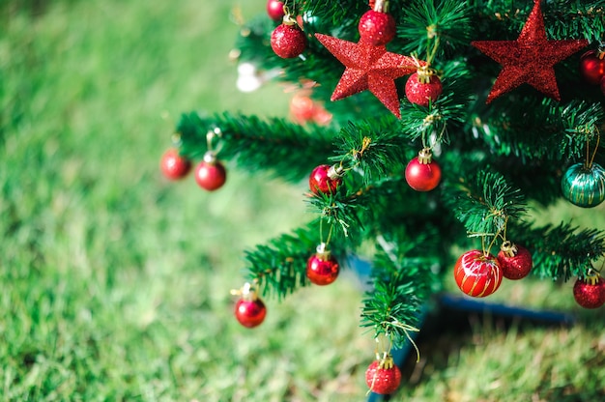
Let's figure out how wide the red bauble near (477, 273) is. Measure in cm.
4.4
will need to grip the pine branch near (259, 142), how wide is it
Measure in cm.
5.5
Depth estimate for the pine branch near (259, 142), please. Measure in cm.
89.3
What's the depth of the red star ornament near (369, 70) in this frame (cm)?
77.0
